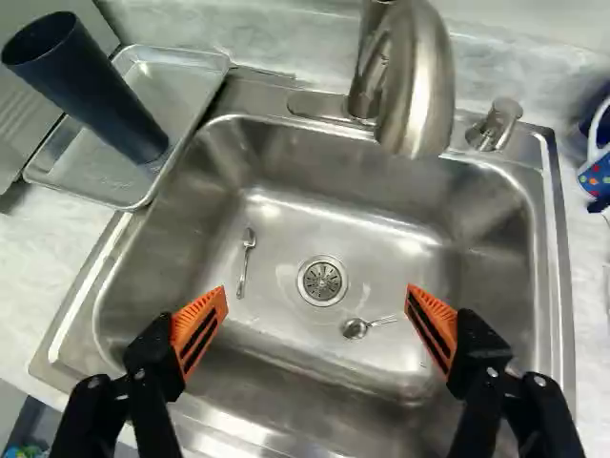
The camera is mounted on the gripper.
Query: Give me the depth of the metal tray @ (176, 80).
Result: ~42.9 centimetres
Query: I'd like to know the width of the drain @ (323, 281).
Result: ~10.6 centimetres
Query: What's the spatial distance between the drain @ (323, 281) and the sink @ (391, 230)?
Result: ~19.1 centimetres
